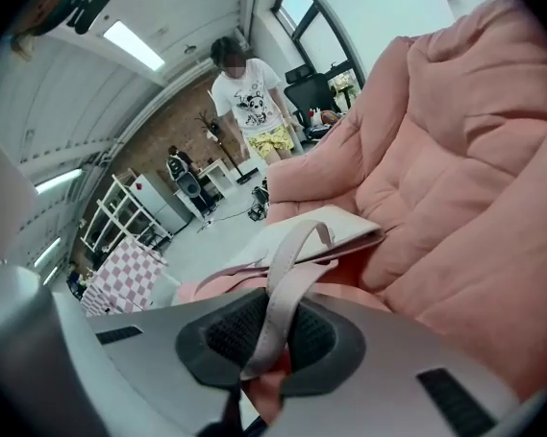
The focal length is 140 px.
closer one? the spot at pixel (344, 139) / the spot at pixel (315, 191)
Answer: the spot at pixel (344, 139)
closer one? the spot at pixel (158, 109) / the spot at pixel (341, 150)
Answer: the spot at pixel (341, 150)
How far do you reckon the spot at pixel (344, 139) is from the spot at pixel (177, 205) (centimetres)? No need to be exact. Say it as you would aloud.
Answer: four hundred seventeen centimetres
